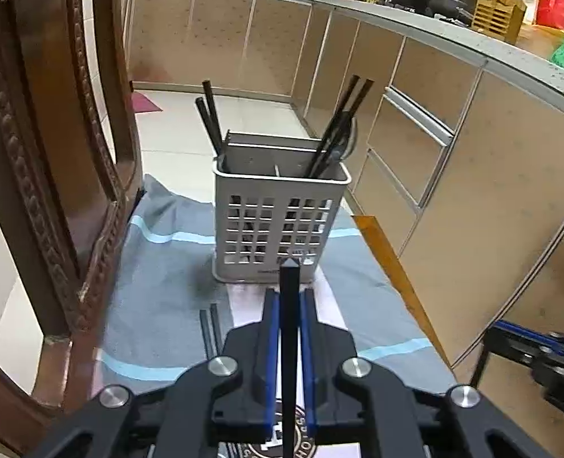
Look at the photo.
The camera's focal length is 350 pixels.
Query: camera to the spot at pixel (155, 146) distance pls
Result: 59.8 inches.
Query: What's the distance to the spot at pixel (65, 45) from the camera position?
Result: 8.8 inches.
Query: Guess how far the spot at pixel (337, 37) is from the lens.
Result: 60.7 inches.
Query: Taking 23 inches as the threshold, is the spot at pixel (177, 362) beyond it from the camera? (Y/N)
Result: N.
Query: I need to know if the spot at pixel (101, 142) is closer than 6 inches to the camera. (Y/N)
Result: N.
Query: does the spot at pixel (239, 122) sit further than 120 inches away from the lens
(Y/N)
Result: N.
